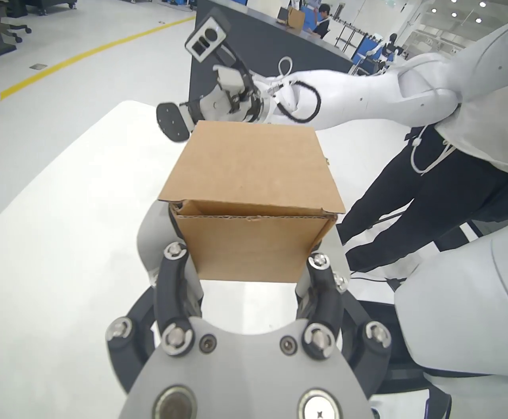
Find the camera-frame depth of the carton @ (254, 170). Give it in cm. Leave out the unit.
10
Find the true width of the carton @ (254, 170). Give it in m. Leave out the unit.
0.09
